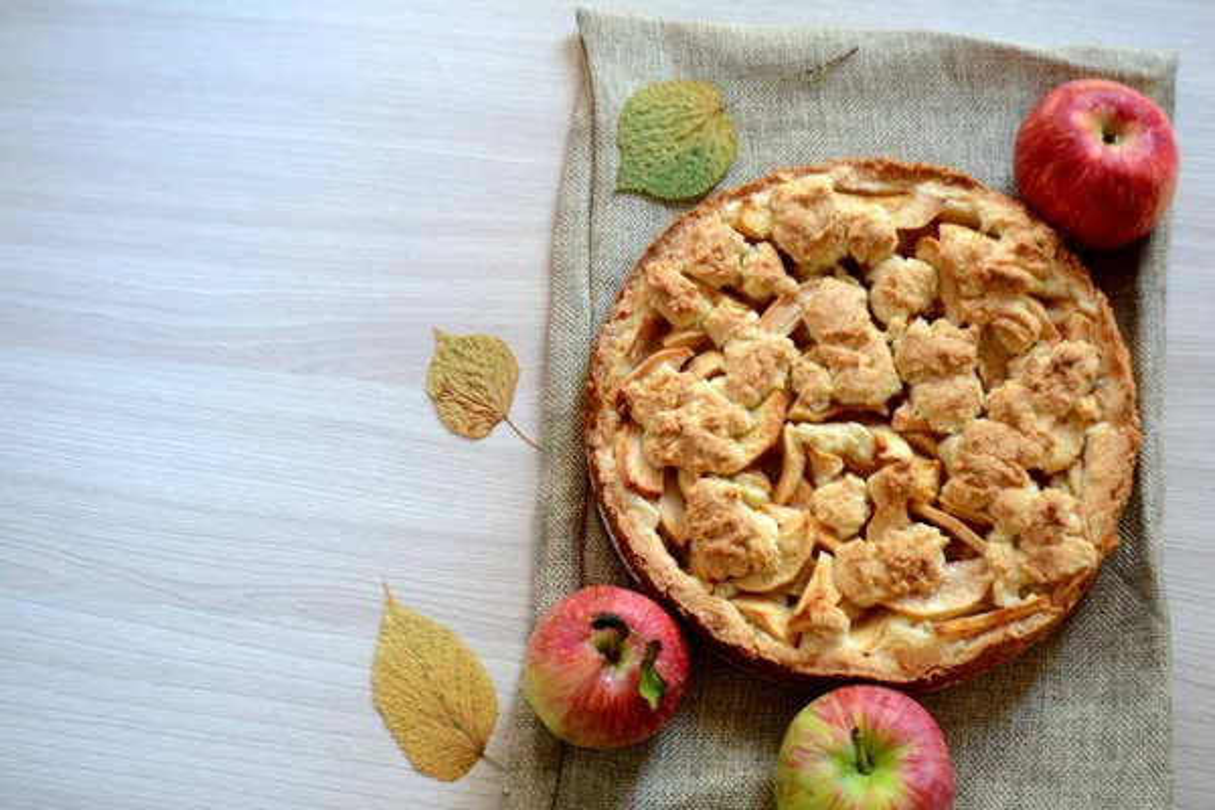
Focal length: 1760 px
The z-distance from the camera to pixel <163, 282> is 90cm.
The red and green apple @ <606, 669> lies at roughly 76cm from the camera.
The distance between the camera and the red apple @ <1096, 163> comes out to 82cm.
The picture puts the green leaf @ <675, 140> at a depth of 89cm.
